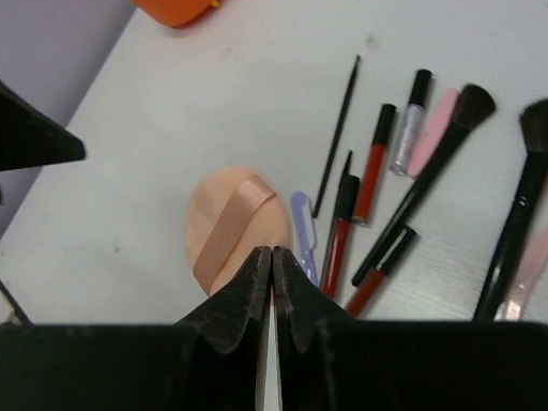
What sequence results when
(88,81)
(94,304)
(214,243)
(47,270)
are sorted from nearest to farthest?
(214,243) → (94,304) → (47,270) → (88,81)

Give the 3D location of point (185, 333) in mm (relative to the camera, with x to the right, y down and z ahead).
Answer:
(-9, 12, 41)

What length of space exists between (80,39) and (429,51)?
572 millimetres

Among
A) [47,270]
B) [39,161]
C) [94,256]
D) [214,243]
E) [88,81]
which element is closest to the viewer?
[214,243]

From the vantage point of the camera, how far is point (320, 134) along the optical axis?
1.266 ft

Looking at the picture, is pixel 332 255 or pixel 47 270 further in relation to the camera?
pixel 47 270

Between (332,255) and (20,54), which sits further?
(20,54)

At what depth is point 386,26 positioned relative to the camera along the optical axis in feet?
1.283

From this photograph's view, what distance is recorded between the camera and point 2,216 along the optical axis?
674 mm

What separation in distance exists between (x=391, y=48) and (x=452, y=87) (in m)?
0.077

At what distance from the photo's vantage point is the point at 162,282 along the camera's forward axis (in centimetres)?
42.6

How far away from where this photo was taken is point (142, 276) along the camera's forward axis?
0.443m

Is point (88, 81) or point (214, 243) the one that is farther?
point (88, 81)

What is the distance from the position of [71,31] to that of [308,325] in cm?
73.8

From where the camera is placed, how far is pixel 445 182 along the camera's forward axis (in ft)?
1.007

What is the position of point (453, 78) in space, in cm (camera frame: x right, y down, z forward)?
(14.3, -10.1, 33.4)

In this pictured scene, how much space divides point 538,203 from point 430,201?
6.8 centimetres

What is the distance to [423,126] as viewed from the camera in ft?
1.089

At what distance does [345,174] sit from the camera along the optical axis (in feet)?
1.155

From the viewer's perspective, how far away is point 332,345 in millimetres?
40

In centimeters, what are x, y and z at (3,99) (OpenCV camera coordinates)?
(-16.8, -6.6, 25.7)

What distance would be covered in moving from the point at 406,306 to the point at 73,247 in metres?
0.424

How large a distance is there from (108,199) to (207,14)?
28.3 cm
